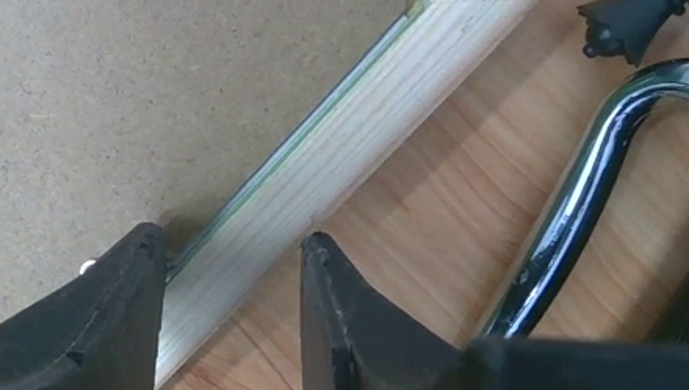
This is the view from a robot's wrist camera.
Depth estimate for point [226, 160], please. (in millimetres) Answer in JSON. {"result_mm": 149}
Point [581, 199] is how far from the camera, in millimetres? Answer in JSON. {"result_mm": 152}
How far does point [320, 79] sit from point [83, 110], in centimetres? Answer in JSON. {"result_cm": 5.4}
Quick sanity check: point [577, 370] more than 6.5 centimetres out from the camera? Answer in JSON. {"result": false}
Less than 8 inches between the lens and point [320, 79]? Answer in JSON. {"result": true}
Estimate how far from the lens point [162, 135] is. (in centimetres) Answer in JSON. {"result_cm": 14.7}
